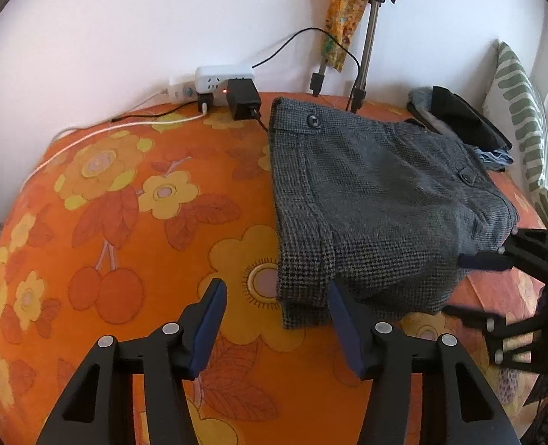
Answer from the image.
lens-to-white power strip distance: 11.7 inches
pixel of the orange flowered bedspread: (x=130, y=237)
